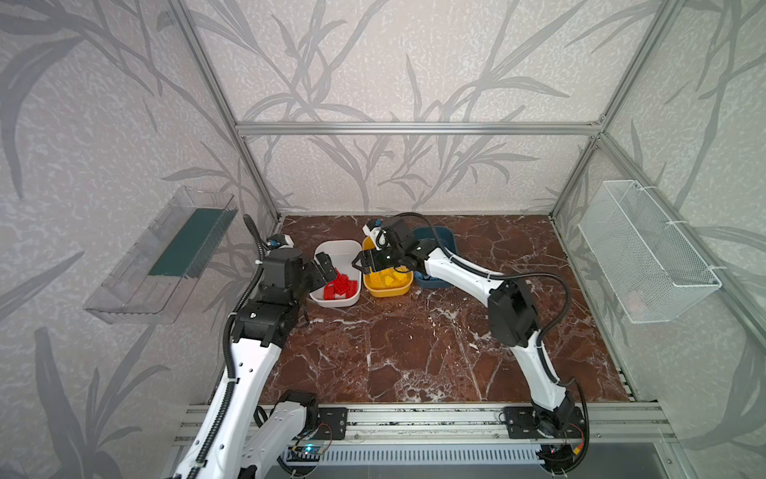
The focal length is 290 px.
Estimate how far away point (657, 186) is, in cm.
78.3
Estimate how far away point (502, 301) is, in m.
0.546
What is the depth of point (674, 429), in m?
0.741
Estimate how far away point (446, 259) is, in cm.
65.9
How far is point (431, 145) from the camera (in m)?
1.036
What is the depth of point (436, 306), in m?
0.966
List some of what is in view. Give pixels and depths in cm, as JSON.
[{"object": "white wire mesh basket", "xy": [650, 281], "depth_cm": 77.6}]
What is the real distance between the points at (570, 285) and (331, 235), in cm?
89.7
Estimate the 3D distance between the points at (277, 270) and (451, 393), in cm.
58.4
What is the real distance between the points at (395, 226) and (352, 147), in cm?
46.0
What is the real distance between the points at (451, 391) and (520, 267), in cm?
50.4
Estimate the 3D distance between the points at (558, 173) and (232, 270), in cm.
123.0
